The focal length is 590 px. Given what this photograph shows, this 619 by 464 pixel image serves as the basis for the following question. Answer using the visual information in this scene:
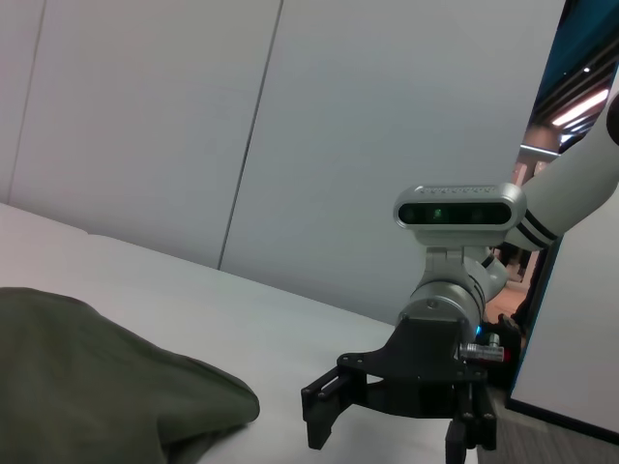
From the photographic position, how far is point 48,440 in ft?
1.09

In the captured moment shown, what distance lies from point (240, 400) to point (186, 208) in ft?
1.76

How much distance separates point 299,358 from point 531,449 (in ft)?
4.20

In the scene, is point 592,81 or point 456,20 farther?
point 592,81

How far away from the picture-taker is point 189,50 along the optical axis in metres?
0.90

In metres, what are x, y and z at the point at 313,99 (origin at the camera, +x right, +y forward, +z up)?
(0.016, 0.866, 0.201)

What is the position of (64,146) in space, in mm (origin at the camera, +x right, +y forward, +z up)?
(-384, 957, 144)

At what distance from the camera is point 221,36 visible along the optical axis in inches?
34.92

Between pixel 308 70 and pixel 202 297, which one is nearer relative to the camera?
pixel 202 297

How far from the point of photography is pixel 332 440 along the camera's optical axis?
17.47 inches

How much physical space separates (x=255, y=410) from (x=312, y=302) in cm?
43.0

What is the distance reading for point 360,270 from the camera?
0.87m

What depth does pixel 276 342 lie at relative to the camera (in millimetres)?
630

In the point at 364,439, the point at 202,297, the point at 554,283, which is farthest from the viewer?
the point at 554,283

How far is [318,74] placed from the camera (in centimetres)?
86.2

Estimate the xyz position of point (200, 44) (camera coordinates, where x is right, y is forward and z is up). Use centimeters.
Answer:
(-15.4, 89.5, 28.9)

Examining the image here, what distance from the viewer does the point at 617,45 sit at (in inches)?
120.75

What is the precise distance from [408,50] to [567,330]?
1.31 m

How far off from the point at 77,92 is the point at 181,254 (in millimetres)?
307

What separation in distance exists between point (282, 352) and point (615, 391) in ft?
5.17

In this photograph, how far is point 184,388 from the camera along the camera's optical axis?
0.41 m

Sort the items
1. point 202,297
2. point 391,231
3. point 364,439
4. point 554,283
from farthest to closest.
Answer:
1. point 554,283
2. point 391,231
3. point 202,297
4. point 364,439
